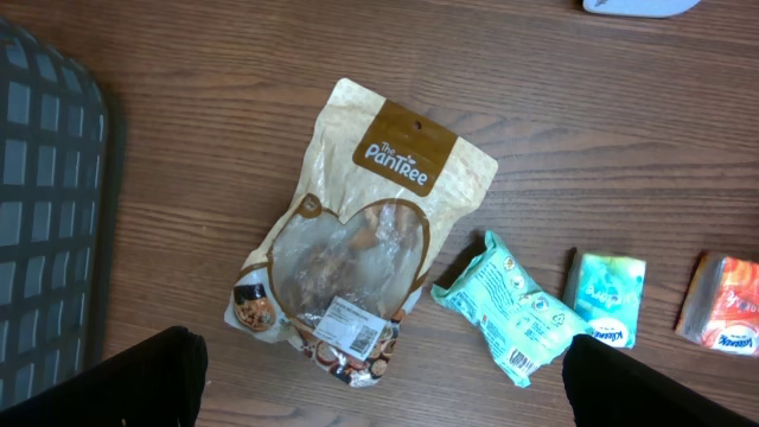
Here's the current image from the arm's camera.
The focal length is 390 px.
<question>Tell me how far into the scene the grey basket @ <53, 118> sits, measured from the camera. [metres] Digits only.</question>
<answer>0.249</answer>
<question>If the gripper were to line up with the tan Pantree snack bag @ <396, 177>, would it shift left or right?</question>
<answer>right</answer>
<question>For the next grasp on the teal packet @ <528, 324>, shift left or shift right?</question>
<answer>right</answer>
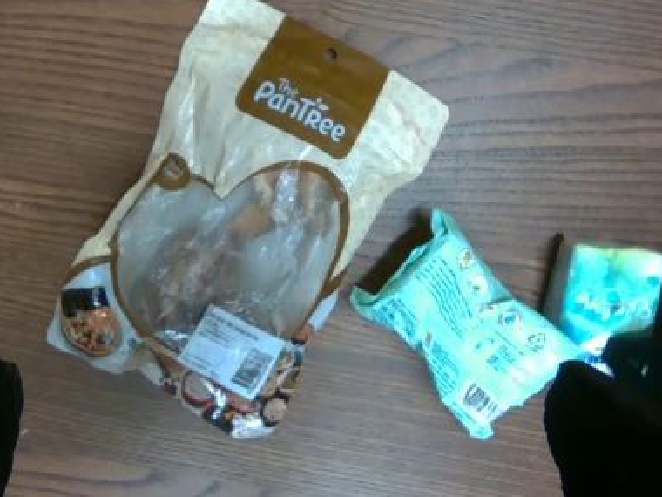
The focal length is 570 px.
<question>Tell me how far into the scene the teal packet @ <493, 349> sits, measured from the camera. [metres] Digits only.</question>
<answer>0.311</answer>
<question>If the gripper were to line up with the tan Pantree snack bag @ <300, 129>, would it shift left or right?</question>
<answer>right</answer>
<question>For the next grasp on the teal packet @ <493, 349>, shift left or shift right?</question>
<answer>right</answer>
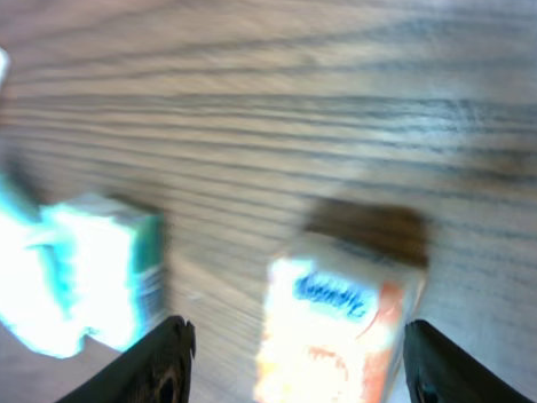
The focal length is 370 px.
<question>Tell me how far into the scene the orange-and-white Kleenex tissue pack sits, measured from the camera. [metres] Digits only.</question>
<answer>0.124</answer>
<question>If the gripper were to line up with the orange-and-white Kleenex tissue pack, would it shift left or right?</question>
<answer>right</answer>
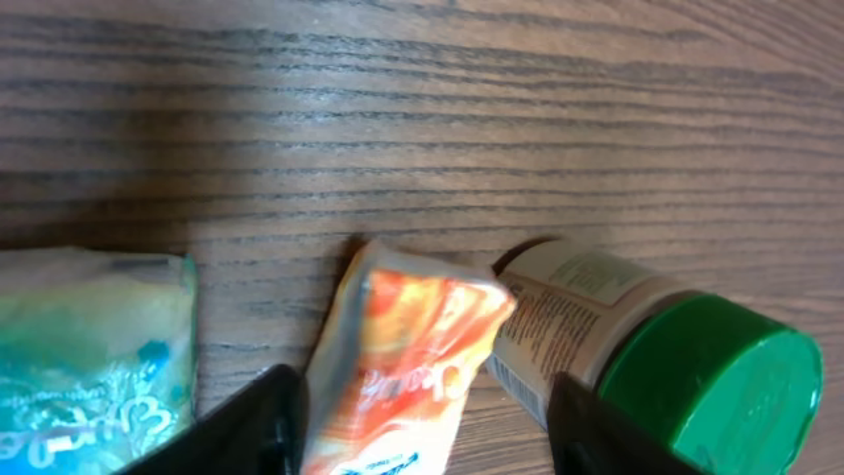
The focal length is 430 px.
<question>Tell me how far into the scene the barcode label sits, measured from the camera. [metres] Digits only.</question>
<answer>0.148</answer>
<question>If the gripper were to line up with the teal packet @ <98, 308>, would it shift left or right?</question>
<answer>left</answer>
